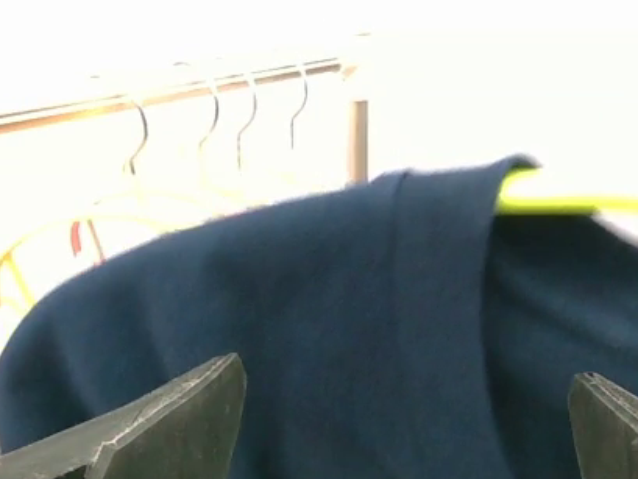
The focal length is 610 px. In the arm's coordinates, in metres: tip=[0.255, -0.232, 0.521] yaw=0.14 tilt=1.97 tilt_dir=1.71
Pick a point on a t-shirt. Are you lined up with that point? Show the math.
T-shirt: at (415, 328)
Going straight down, the gripper lands at: (406, 438)
Gap right in the image ≈ 0.002 m
Gap up in the image ≈ 0.007 m
Image right, in the arm's axes = (cos(yaw), sin(yaw)) = (cos(0.14), sin(0.14)) = (0.990, 0.140)
Image up, in the arm's axes = (-sin(yaw), cos(yaw)) = (-0.140, 0.990)
Move = gap right × image right + gap up × image up = 0.002 × (0.990, 0.140) + 0.007 × (-0.140, 0.990) = (0.001, 0.007) m
Target = tip + move = (0.255, -0.232) + (0.001, 0.007) = (0.256, -0.225) m
Length of the move = √(0.001² + 0.007²) = 0.007 m
Lined up (within 0.02 m)? 0.007 < 0.02, so yes
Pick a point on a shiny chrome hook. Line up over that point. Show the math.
Shiny chrome hook: at (300, 66)
Going straight down, the gripper lands at: (406, 438)
Gap right in the image ≈ -0.081 m
Gap up in the image ≈ 0.316 m
Image right, in the arm's axes = (cos(yaw), sin(yaw)) = (cos(0.14), sin(0.14)) = (0.990, 0.140)
Image up, in the arm's axes = (-sin(yaw), cos(yaw)) = (-0.140, 0.990)
Move = gap right × image right + gap up × image up = -0.081 × (0.990, 0.140) + 0.316 × (-0.140, 0.990) = (-0.124, 0.301) m
Target = tip + move = (0.255, -0.232) + (-0.124, 0.301) = (0.131, 0.069) m
Length of the move = √((-0.124)² + 0.301²) = 0.326 m
Lined up before the move (within 0.02 m)? 0.326 ≥ 0.02, so no
